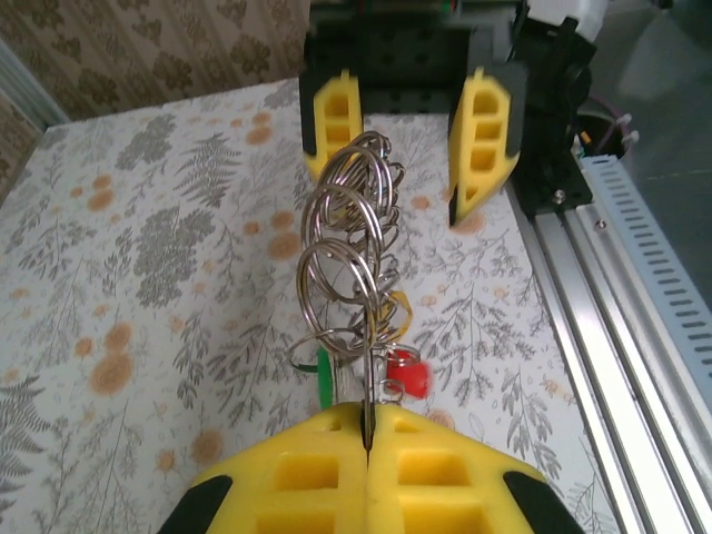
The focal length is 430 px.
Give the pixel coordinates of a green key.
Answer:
(324, 381)

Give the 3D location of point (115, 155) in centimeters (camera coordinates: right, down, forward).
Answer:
(-37.7, -17.3, 66.2)

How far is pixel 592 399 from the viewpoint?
345 millimetres

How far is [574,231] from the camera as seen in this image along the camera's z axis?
1.432 ft

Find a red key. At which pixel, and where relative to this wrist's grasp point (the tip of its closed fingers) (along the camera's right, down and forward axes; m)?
[413,378], offset (0.044, 0.061, 0.280)

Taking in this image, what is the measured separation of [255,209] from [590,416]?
1.361 feet

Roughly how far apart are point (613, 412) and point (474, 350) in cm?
11.5

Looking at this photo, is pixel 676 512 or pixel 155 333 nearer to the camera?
pixel 676 512

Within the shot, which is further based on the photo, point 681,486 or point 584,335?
point 584,335

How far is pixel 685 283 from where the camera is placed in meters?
0.39

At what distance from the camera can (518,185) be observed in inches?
18.62

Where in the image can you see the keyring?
(345, 256)

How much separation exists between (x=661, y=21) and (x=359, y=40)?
64.4 centimetres

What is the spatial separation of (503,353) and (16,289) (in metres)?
0.57

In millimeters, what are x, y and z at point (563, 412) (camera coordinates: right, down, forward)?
(162, 115, 343)

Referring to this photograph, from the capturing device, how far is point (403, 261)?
1.488ft

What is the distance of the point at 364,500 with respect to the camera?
0.193 feet

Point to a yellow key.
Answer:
(393, 320)

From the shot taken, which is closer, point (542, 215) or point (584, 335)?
point (584, 335)

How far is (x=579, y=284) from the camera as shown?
405 mm

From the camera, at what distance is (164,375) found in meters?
0.43
